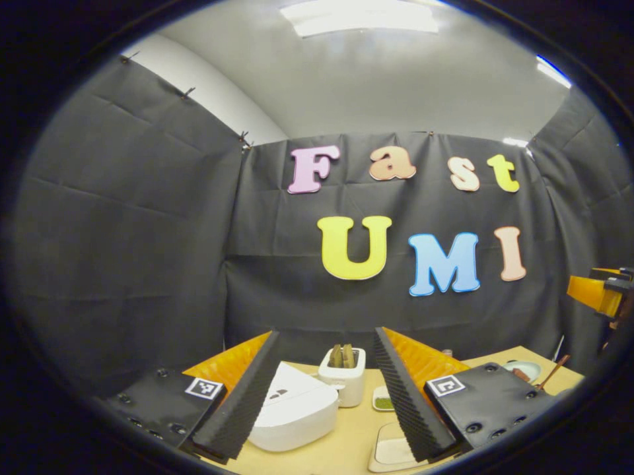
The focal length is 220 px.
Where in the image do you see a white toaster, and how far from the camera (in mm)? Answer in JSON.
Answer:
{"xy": [343, 379], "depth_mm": 456}

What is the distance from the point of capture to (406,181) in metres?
0.989

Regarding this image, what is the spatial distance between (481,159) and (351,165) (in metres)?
0.817

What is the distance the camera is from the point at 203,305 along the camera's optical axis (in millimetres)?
931

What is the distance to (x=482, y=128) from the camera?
179.9 centimetres

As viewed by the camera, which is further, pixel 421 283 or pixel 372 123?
pixel 372 123

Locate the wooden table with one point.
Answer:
(356, 436)

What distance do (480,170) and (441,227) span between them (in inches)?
20.12

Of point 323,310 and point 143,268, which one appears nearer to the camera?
point 143,268

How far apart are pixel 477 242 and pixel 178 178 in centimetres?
150.6

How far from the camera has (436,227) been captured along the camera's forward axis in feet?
2.914

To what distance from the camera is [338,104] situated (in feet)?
7.217

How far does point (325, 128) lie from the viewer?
273.6cm

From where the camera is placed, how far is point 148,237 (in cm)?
69.2

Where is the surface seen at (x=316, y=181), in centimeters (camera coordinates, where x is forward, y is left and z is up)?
(112.4, 0.7, 34.9)

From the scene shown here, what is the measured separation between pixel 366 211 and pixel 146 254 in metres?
1.043

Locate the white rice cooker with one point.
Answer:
(296,413)

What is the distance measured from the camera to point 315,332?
2.944 feet

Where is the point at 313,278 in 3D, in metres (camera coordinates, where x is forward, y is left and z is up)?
(0.967, 0.018, -0.219)

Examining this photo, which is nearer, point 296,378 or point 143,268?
point 296,378
